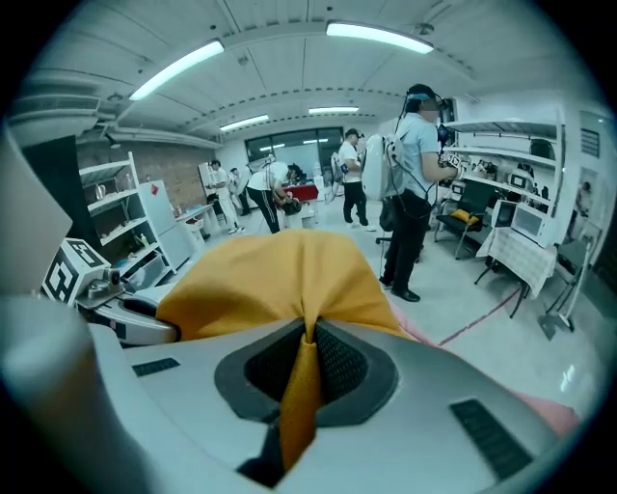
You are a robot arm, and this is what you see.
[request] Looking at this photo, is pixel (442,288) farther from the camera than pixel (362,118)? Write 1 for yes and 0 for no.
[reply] 0
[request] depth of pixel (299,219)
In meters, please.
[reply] about 2.53 m
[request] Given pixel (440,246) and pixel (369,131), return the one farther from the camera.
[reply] pixel (369,131)
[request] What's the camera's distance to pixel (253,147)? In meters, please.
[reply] about 4.21 m
